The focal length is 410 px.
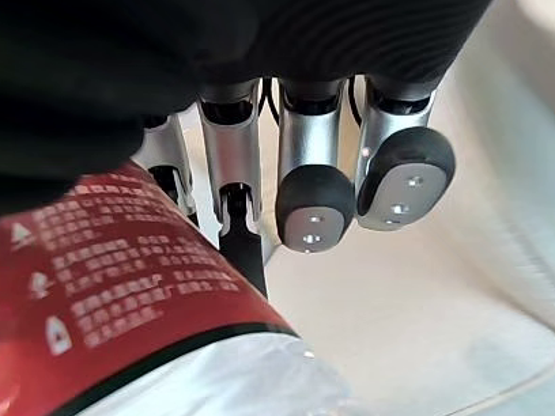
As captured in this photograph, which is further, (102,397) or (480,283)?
(480,283)

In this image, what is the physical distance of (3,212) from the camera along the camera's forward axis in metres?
0.061

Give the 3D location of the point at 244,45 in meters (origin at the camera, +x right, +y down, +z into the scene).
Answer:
(-0.005, -0.026, 0.066)

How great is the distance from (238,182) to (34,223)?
0.059 m

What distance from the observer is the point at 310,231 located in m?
0.124

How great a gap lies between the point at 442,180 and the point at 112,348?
0.091 m

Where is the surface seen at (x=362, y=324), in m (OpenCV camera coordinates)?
(0.092, 0.126, 0.443)

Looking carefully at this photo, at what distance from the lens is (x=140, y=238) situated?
0.081 metres

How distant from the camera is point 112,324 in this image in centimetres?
6.6

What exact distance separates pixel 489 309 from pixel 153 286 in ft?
1.216

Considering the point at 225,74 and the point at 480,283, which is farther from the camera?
the point at 480,283

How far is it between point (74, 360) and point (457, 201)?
0.976ft

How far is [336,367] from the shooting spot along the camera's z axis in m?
0.447

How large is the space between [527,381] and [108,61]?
18.05 inches

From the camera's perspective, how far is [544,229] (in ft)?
1.139

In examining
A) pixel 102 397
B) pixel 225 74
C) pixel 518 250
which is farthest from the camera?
pixel 518 250

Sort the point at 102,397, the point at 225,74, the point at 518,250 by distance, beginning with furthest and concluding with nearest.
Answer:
the point at 518,250
the point at 225,74
the point at 102,397

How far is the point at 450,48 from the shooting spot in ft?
0.261

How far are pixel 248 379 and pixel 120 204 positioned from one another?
0.149ft

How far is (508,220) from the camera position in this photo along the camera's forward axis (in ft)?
1.055

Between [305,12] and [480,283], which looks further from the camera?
[480,283]

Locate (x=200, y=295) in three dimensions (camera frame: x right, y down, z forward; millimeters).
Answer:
(-14, 16, 74)

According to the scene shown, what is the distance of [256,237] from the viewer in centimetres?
13.8
